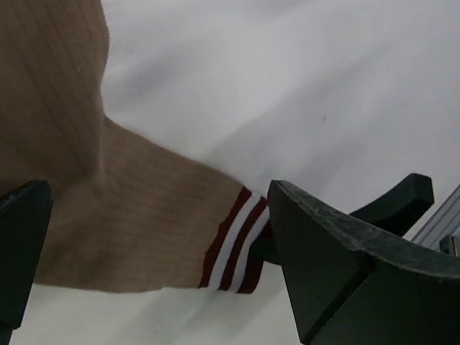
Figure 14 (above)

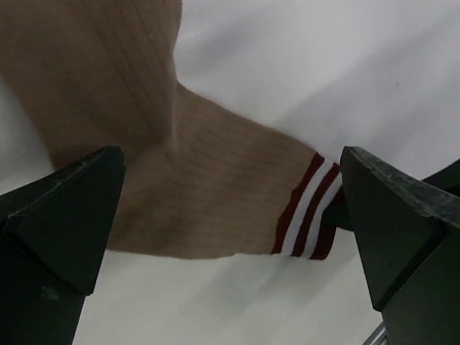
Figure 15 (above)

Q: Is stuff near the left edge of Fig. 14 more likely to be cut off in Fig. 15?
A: no
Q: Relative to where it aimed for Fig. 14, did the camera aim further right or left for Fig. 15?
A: left
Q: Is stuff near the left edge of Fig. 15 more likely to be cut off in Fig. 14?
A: yes
